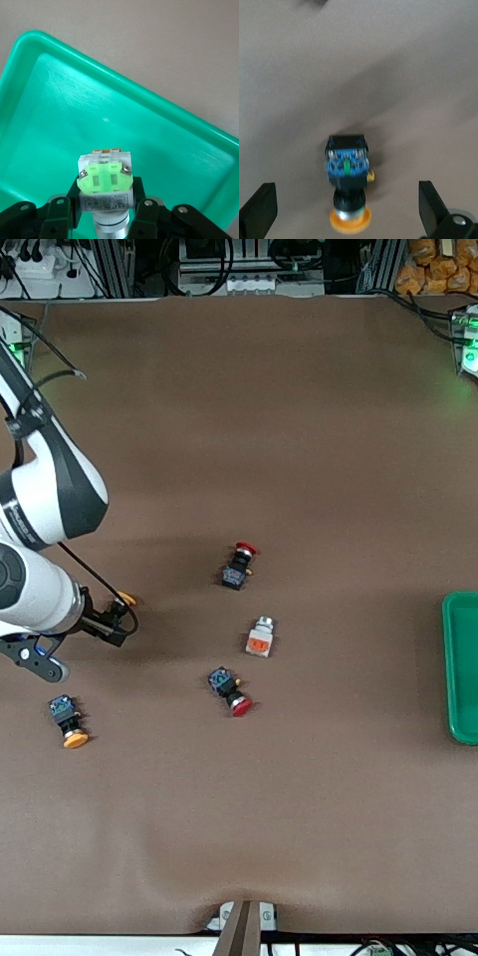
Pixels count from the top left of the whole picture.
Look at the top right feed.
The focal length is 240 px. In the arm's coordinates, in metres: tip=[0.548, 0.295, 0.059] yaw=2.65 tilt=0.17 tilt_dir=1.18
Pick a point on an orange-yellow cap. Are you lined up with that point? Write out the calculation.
Orange-yellow cap: at (350, 223)
Spot straight below the gripper: (349, 158)
Error right in the picture ≈ 0.000 m
Error up in the picture ≈ -0.063 m
Picture right, in the arm's axes = (cos(yaw), sin(yaw)) = (cos(2.65), sin(2.65)) = (-0.882, 0.472)
Picture up, in the arm's axes = (-sin(yaw), cos(yaw)) = (-0.472, -0.882)
Move = error right · picture right + error up · picture up = 0.000 · (-0.882, 0.472) + (-0.063) · (-0.472, -0.882) = (0.030, 0.056) m
Target = tip + move = (0.548, 0.295) + (0.030, 0.056) = (0.578, 0.351) m
Length of the move = √(0.030² + 0.056²) = 0.064 m
Lined up (within 0.02 m)? 0.064 ≥ 0.02, so no
